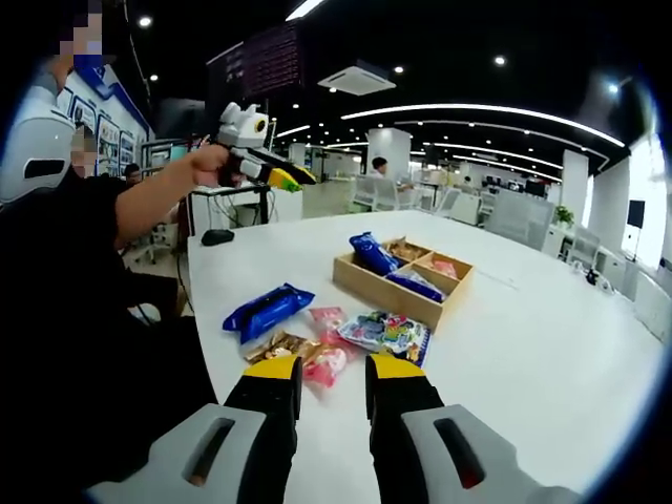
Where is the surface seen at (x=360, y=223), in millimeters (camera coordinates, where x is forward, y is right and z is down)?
(827, 100, -122)

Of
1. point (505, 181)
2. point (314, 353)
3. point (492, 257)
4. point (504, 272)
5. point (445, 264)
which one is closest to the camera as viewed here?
point (314, 353)

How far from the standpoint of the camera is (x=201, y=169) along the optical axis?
0.304 metres

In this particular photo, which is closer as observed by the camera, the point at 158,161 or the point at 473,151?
the point at 158,161

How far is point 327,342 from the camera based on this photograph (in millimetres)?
230

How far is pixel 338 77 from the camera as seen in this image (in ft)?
8.065

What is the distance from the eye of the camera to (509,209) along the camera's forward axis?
102.0cm

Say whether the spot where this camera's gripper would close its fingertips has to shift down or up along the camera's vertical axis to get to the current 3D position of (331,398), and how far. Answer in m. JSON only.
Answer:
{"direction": "down", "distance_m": 0.080}

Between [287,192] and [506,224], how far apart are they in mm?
1879

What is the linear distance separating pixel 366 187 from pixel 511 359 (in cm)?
331.9

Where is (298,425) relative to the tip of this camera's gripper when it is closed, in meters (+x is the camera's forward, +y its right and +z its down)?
(0.020, -0.042, 0.091)

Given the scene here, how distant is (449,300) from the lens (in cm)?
27.2

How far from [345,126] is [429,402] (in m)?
5.654

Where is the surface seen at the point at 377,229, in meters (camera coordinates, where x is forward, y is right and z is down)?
(0.751, 0.149, -0.089)

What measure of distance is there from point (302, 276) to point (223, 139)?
0.940ft

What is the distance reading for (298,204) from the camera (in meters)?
2.187

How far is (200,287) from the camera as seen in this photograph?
0.341 meters

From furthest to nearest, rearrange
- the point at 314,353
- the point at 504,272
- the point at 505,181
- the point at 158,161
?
the point at 505,181, the point at 158,161, the point at 504,272, the point at 314,353

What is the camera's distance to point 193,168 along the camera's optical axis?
0.982 feet

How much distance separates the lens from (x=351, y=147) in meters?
4.958

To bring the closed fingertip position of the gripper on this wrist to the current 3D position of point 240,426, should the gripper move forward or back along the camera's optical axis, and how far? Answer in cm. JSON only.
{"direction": "back", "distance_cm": 8.2}

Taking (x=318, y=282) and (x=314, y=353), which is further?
(x=318, y=282)

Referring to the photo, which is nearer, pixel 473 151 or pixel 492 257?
pixel 492 257

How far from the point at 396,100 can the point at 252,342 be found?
4.982 metres

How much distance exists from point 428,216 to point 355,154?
4.497 meters

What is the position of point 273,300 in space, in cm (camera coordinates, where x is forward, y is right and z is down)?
(25.9, -7.4, 5.5)

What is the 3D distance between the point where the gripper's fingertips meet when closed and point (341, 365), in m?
0.094
